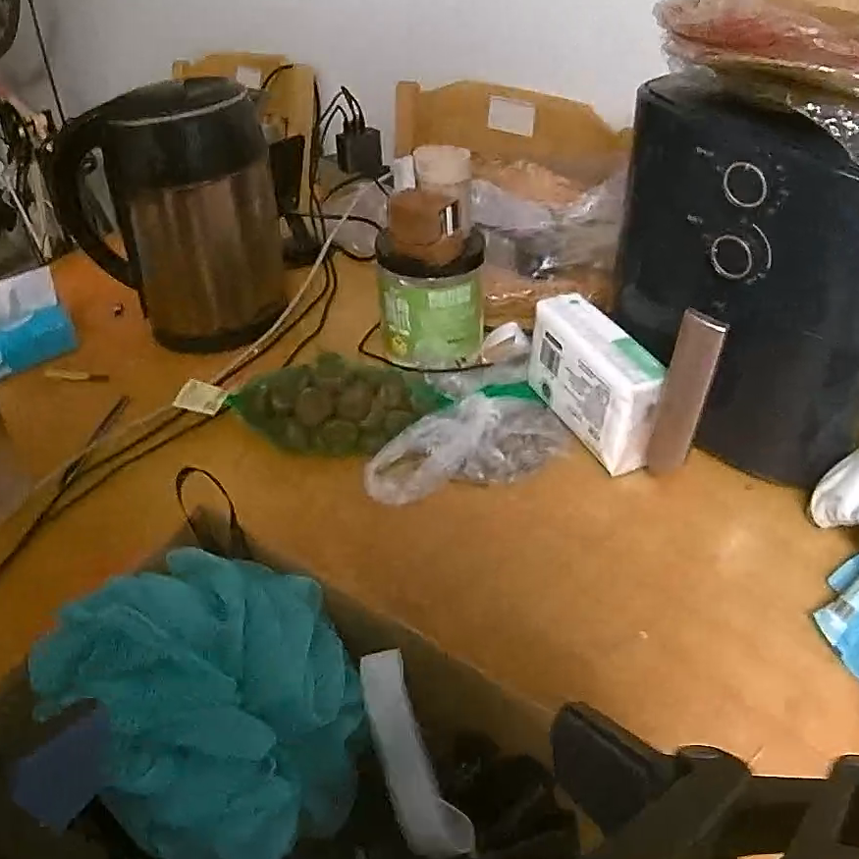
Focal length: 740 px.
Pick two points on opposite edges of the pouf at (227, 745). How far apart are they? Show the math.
Actual size ≈ 11.3 cm
Edges: (134, 572), (287, 856)
Size in the image = √((287 - 134)² + (856 - 572)²) = 323 px
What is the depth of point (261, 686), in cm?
24.5
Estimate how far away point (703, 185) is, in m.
0.42
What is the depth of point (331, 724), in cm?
25.1
